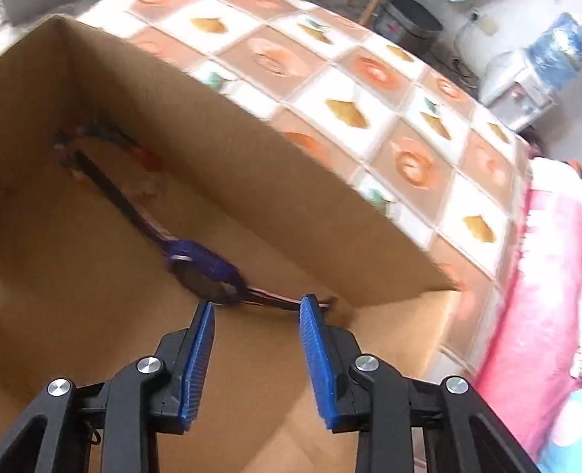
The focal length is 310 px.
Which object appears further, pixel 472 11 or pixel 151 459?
pixel 472 11

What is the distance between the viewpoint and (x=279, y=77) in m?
0.30

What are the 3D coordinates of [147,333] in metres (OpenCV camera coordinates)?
(-0.103, 0.072, 0.199)

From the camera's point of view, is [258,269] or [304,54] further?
[304,54]

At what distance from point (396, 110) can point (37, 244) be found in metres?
0.40

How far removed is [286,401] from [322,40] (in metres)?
0.41

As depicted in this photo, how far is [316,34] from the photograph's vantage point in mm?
351

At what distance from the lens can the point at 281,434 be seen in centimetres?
19.2

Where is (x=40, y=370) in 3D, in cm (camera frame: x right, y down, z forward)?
(-18.9, 10.7, 16.2)

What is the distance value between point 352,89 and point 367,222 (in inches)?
9.37

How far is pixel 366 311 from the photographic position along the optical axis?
0.23 m

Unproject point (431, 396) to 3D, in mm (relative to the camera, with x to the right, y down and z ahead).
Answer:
(42, 45, 73)

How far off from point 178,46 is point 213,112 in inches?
8.06

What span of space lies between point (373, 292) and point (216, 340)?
11.8 cm

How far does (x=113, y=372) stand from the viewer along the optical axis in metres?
0.18

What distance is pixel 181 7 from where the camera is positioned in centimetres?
29.9

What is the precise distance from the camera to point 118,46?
0.469ft

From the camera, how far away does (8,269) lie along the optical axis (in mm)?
172

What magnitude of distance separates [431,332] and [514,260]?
0.30 meters

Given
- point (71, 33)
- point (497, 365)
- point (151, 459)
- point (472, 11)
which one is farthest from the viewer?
point (472, 11)

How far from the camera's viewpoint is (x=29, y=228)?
7.33 inches

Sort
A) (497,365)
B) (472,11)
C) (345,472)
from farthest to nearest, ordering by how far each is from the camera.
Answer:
(472,11) > (497,365) > (345,472)

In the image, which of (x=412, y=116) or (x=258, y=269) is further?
(x=412, y=116)
